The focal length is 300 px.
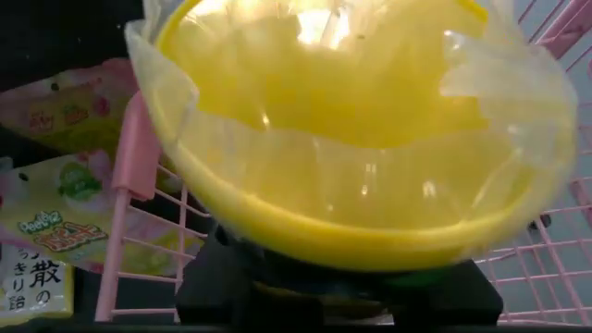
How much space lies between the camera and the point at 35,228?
0.28m

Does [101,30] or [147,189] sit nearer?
[147,189]

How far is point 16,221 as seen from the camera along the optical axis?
10.92 inches

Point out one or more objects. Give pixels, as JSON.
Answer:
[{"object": "yellow lid", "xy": [351, 120]}]

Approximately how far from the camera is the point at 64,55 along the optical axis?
27.1 centimetres

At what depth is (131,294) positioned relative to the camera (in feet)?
1.29

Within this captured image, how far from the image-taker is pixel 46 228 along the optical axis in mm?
275

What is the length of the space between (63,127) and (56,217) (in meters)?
0.11

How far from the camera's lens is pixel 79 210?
26.0 cm

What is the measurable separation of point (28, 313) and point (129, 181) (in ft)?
1.19

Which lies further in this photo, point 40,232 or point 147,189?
point 40,232

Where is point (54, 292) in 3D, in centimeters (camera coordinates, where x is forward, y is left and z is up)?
(40.0, 31.7, -16.4)

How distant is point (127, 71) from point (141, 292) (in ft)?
0.90

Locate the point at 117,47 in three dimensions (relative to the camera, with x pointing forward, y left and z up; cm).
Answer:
(27.3, 15.9, 10.8)

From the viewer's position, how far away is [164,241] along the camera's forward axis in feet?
1.08

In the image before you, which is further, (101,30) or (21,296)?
(21,296)

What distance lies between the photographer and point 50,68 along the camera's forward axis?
279 mm

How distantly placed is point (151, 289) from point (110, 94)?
0.802 ft
